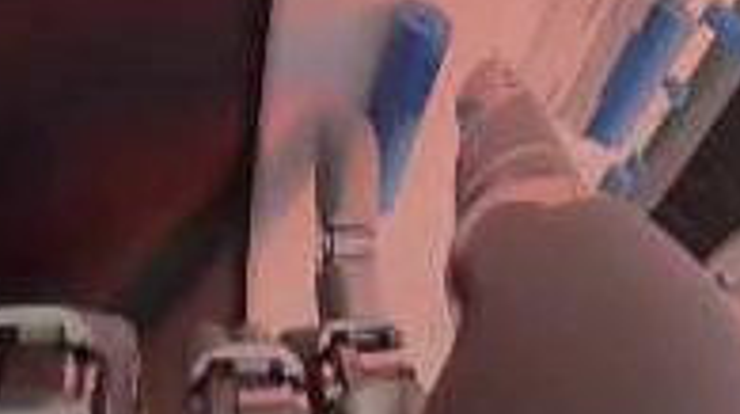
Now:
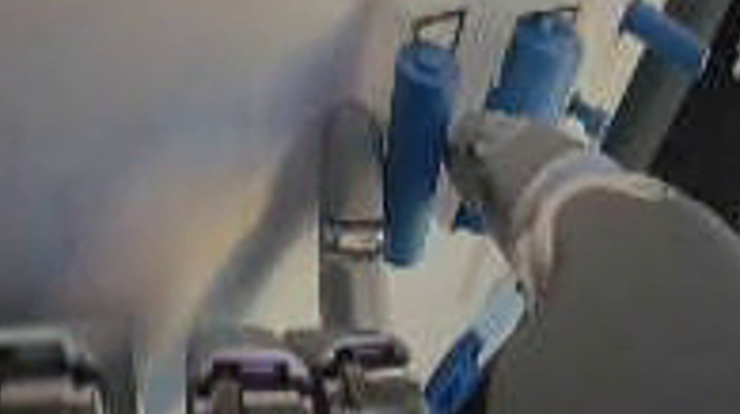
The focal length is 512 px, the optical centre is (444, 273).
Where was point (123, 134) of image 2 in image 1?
out of view
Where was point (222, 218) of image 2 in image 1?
[460, 75]
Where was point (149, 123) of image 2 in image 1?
out of view
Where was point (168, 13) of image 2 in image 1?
out of view
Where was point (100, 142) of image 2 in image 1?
out of view
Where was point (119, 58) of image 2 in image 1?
out of view
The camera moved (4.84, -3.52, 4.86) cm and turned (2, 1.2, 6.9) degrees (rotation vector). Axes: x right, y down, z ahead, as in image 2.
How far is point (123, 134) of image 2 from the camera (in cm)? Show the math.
Match in image 1: out of view, so can't triangulate
Depth by eye: about 8.2 cm
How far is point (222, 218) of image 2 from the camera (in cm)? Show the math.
Match in image 1: (460, 75)
Lens distortion: too large to triangulate
Depth by eye: about 11.4 cm
